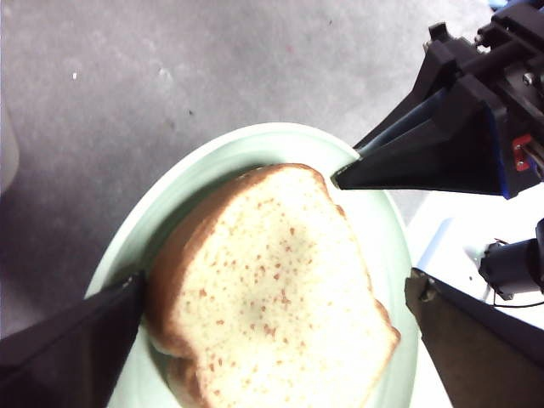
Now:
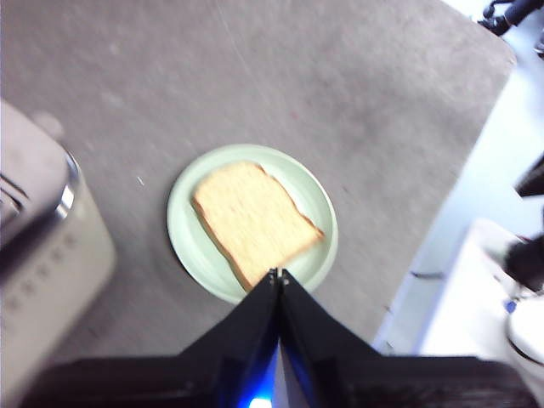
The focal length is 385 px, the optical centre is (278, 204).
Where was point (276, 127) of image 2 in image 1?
[266, 54]
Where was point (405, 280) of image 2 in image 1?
hidden
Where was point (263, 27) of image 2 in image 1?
out of view
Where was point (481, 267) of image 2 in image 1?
[458, 265]
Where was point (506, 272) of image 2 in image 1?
[479, 272]
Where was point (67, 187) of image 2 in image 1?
out of view
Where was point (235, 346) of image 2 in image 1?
on the gripper
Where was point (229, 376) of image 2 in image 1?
on the gripper
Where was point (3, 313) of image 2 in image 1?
out of view
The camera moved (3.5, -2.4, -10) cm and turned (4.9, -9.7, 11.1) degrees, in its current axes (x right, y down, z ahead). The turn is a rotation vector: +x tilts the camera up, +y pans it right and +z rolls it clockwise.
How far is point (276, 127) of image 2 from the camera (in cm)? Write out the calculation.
Same point in image 1: (266, 54)
Lens distortion: small
Corrected for the turn = (266, 54) rotated by (-4.9, 9.7, -11.1) degrees = (306, 89)
Disparity in y = 89 - 127 = -38 px
Pixels from centre = 89 - 204 = -115 px
Depth = (focal length * move down - pixels from centre * move ahead) / disparity = (385 * (-2.4) - (-115) * (-10)) / (-38) = (-924 - 1150) / (-38) = -2074 / (-38) = 54.6 cm
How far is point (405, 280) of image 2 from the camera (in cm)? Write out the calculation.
Same point in image 1: hidden, so can't triangulate
Estimated depth ~ 49.0 cm
